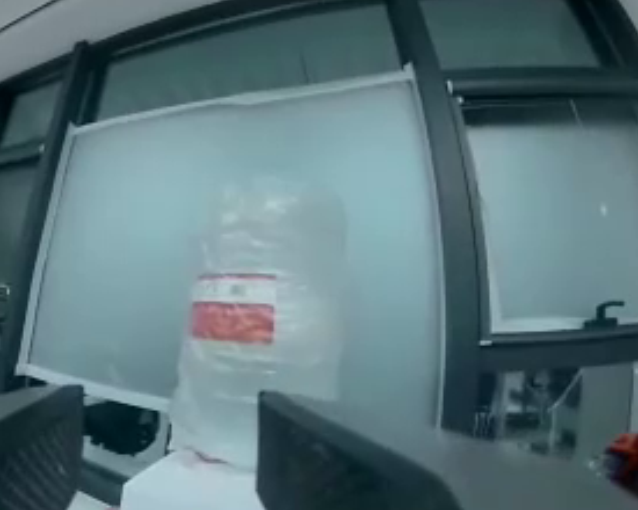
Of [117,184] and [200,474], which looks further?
[117,184]

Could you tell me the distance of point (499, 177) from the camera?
1.16 m

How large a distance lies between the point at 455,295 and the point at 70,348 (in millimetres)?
1381

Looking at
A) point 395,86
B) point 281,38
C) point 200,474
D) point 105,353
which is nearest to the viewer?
point 200,474

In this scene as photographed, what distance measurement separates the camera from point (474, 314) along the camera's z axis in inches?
39.76

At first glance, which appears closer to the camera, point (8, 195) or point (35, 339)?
point (35, 339)

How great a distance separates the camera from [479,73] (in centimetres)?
115.4

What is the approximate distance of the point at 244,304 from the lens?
1.618 ft

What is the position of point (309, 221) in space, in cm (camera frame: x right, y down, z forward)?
(-1.3, -5.0, 54.1)

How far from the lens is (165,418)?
1.13m

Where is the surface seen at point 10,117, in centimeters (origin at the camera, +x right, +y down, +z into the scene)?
(-195.3, -92.7, 157.5)

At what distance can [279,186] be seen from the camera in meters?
0.54

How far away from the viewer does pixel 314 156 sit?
124.0 cm

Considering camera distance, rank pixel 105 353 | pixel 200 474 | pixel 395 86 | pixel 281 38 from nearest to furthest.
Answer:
1. pixel 200 474
2. pixel 105 353
3. pixel 395 86
4. pixel 281 38

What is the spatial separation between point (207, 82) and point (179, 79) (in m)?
0.16

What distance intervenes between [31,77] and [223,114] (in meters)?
1.52

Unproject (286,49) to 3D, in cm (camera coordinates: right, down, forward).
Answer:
(-9.2, -91.1, 145.0)

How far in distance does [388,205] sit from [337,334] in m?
0.73

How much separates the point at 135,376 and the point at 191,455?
0.77 m

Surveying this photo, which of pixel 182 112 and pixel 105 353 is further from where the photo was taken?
pixel 182 112

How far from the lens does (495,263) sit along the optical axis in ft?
3.62

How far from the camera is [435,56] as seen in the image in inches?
45.96

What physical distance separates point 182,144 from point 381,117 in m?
0.77
